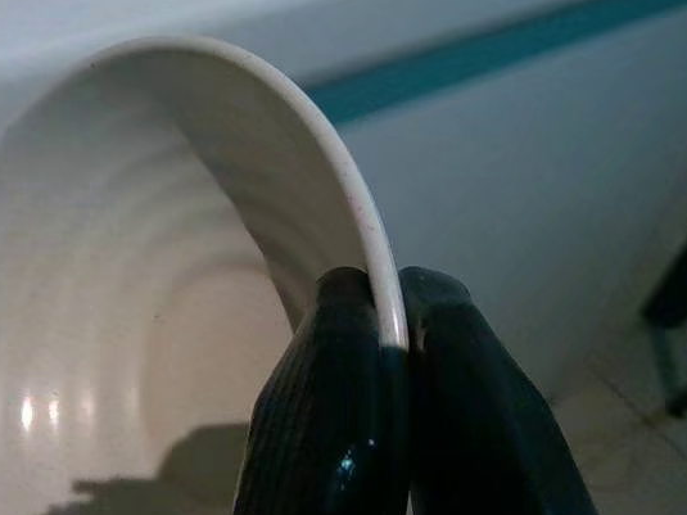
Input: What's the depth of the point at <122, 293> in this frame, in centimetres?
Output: The camera is 17.0cm from the point at <122, 293>.
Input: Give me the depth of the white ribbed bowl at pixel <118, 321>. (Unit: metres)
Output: 0.171m from the camera.
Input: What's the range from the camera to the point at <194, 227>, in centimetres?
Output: The depth is 15.8cm.
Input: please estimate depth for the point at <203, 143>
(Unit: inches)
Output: That's 5.6in.
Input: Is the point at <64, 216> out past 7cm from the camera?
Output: yes
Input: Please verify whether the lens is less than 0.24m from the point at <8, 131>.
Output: yes
